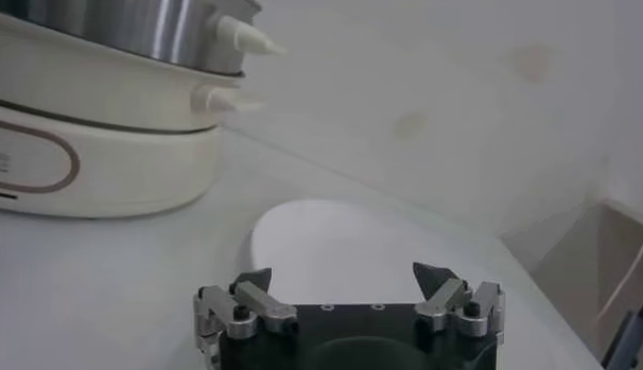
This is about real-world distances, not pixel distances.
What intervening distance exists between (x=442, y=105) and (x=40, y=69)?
1.886ft

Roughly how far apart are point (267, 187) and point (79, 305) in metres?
0.308

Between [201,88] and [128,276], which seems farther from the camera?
[201,88]

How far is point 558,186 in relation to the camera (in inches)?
25.31

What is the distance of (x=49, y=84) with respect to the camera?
24.8 centimetres

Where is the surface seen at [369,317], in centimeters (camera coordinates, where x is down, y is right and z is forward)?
(5.8, 2.1, 15.2)

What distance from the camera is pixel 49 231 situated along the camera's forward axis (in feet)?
0.927

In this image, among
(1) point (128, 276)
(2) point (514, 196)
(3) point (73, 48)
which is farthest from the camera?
(2) point (514, 196)

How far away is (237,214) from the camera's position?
410mm

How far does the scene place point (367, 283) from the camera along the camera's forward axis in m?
0.360

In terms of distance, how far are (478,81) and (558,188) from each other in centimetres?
25.4

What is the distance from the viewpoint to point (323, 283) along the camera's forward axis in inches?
13.01

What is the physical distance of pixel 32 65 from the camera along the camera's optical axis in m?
0.240

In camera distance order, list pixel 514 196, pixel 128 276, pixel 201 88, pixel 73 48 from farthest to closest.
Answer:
pixel 514 196, pixel 201 88, pixel 128 276, pixel 73 48

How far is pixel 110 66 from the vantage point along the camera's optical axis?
0.255 meters

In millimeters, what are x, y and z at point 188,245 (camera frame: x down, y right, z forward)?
(56, -123, 327)

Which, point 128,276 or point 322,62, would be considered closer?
point 128,276

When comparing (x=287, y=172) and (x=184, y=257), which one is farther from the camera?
(x=287, y=172)

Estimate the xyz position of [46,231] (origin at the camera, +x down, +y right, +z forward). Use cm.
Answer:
(3.7, -21.8, 28.1)

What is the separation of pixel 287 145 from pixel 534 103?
45.9cm

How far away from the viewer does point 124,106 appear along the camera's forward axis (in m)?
0.275

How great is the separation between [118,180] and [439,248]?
0.397 meters

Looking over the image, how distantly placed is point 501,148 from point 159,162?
58.0cm
